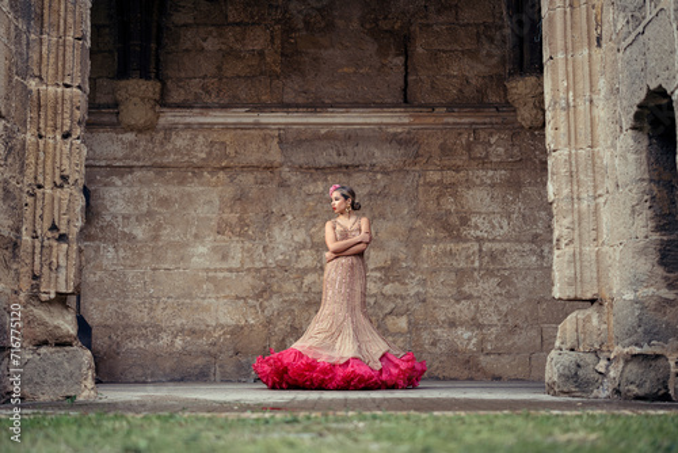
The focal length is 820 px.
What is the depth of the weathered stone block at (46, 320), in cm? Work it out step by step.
Edge pixels: (21, 320), (76, 320)
True size ≈ 33.1 cm
Size in the image = 76 - 21 = 55 px
Distance = focal length × true size / size in the image = 820 × 33.1 / 55 = 493.5 cm
